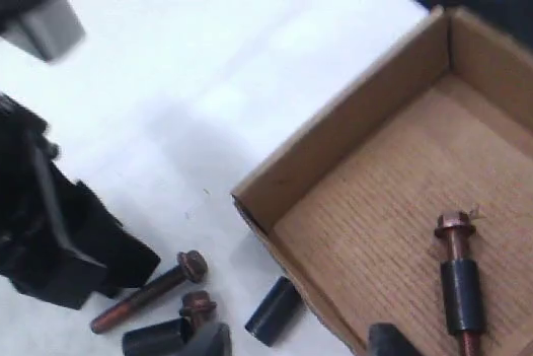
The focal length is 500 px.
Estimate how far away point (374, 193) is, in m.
0.287
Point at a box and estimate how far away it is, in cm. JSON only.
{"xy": [459, 122], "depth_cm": 29.0}
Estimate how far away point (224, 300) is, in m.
0.285
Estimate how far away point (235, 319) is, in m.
0.280
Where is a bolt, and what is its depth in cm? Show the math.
Pixel: (192, 268)
Endpoints: (97, 316), (203, 259)
Size in the image = sqrt((203 - 97)^2 + (316 - 259)^2) = 120 px
True size: about 7.0 cm
Distance from the camera = focal length * true size / size in the image = 500 * 7.0 / 120 = 29.2 cm
